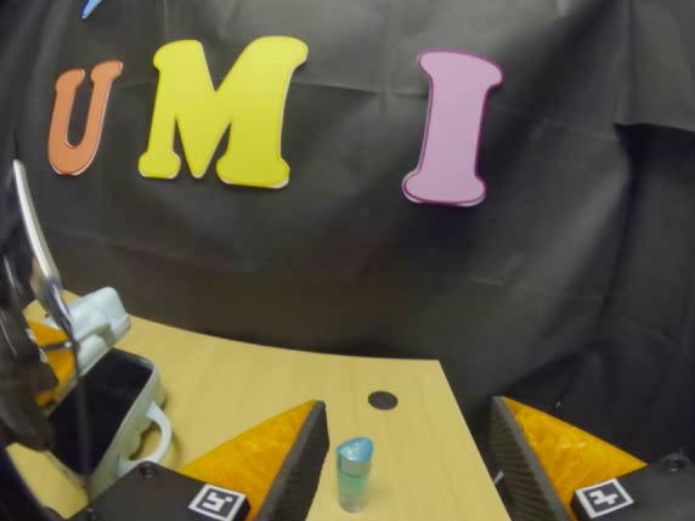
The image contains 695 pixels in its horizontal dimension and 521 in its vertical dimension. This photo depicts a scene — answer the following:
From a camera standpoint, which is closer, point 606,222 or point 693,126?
point 693,126

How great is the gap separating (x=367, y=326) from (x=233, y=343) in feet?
1.05

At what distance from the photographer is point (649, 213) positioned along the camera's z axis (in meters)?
0.71

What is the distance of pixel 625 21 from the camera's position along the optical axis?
66.0 centimetres

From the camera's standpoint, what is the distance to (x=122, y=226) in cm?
80.8

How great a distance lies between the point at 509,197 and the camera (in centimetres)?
78.2

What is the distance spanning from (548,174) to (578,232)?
0.564 feet

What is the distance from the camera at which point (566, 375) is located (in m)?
0.91

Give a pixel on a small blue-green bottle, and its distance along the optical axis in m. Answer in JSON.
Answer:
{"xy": [354, 471], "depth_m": 0.393}

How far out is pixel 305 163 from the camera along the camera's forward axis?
0.77 meters

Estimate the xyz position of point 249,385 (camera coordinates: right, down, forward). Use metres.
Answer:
(-0.201, 0.278, 0.744)

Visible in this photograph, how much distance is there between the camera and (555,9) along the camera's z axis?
0.64 m

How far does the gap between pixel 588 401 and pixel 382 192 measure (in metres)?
0.78

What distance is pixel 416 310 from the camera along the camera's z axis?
854 millimetres

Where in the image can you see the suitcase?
[117,386]

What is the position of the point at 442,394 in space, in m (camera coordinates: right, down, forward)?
(0.193, 0.317, 0.774)

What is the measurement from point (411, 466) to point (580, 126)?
2.817ft
